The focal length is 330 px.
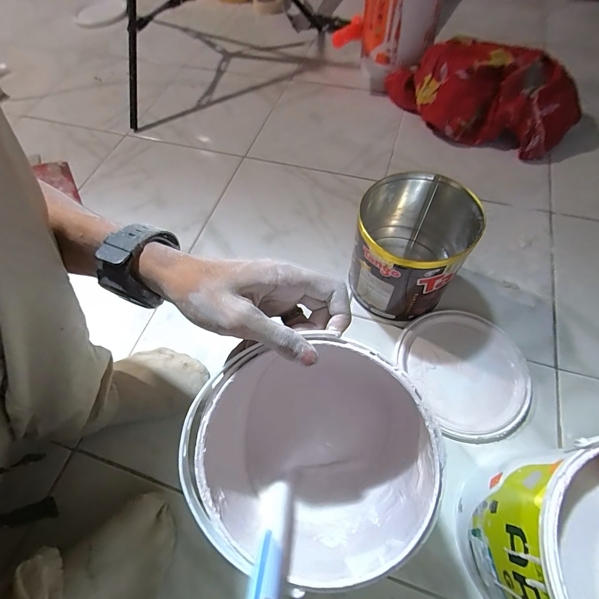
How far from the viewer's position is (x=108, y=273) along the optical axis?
0.785 feet

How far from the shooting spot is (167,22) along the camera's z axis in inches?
41.77

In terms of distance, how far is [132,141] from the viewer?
760 mm

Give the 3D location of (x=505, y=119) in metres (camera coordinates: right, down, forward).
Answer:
(0.410, -0.358, 0.657)

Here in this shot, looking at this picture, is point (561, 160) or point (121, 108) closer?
point (561, 160)

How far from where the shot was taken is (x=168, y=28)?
1.047 meters

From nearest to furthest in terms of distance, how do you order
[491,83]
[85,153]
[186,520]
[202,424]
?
[202,424]
[186,520]
[491,83]
[85,153]

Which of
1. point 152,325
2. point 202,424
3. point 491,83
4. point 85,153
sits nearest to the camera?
point 202,424

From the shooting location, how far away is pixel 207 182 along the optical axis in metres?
0.684

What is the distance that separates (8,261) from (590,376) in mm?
649

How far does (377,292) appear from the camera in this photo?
45.7cm

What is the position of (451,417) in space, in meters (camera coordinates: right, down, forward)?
(0.199, 0.154, 0.432)

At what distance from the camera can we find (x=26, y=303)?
0.730ft

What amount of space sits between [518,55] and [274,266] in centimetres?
75.8

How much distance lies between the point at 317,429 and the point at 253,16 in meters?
1.257

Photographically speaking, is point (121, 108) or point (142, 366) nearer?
point (142, 366)

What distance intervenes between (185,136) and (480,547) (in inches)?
34.38

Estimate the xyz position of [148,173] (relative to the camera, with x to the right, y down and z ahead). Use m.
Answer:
(-0.316, -0.264, 0.693)

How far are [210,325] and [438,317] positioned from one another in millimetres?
385

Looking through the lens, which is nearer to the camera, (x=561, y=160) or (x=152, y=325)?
(x=152, y=325)

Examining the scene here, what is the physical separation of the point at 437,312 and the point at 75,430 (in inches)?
20.15

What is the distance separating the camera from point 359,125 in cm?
75.1

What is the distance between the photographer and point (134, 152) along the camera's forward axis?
2.420 feet
